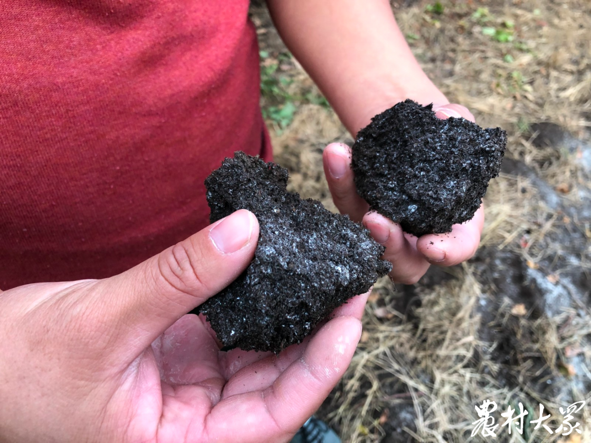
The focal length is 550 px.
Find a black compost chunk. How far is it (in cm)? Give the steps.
Location: (285, 260)
Opposite edges: (256, 157), (301, 339)
Apparent size = √((301 - 256)² + (339 - 157)²) = 187 px
Actual size ≈ 6.5 cm
Depth = focal length · actual size / apparent size = 550 · 6.5 / 187 = 19.1 cm
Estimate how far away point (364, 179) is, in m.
0.228
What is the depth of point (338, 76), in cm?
26.1
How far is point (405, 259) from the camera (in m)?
0.232
